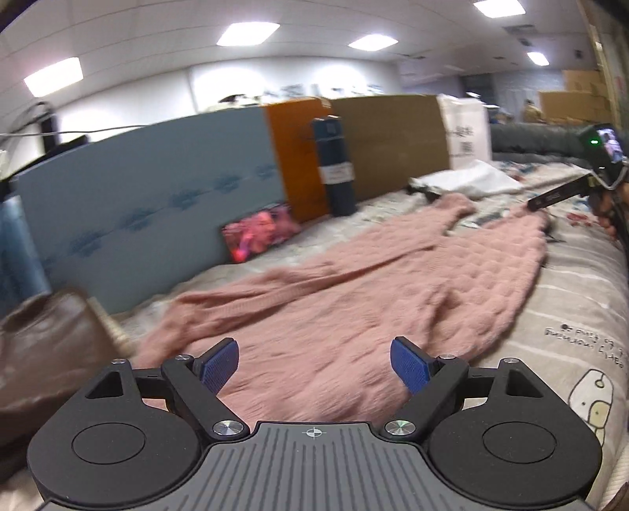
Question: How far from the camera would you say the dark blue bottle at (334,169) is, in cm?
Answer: 59.4 cm

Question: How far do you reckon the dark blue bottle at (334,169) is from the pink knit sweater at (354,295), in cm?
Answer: 38.8 cm

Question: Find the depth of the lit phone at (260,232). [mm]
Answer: 524 mm

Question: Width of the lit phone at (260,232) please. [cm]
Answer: 6.8 cm

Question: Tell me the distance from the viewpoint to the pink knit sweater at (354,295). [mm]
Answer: 286 mm

